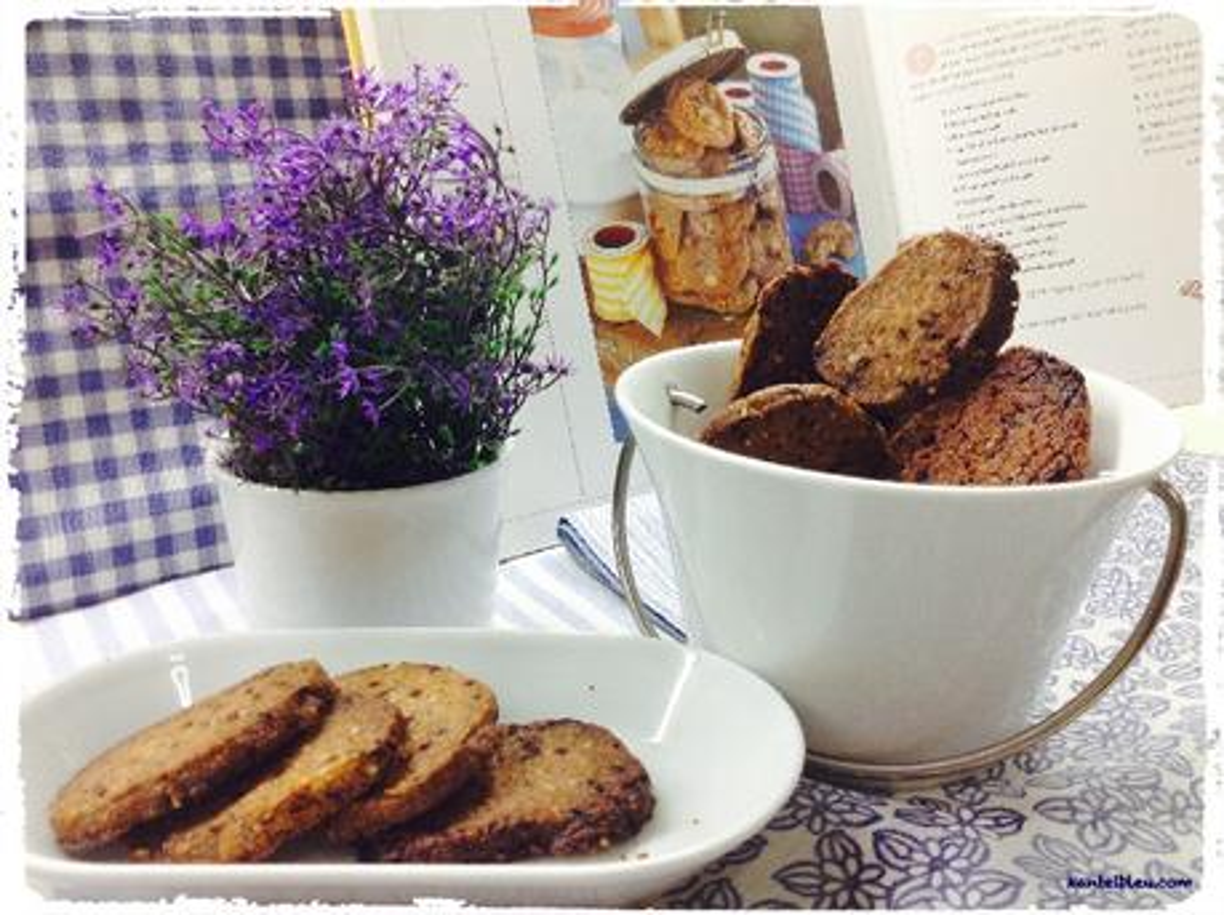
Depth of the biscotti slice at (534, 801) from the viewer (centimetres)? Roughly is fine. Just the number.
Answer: 47
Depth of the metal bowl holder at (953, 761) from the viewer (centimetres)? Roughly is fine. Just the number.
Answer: 51
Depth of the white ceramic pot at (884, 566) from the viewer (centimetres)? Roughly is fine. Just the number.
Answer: 48
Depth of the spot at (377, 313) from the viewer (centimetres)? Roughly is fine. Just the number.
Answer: 55
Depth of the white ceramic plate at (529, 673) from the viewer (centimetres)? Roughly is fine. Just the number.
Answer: 54
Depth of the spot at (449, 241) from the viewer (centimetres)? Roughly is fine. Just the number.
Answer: 56
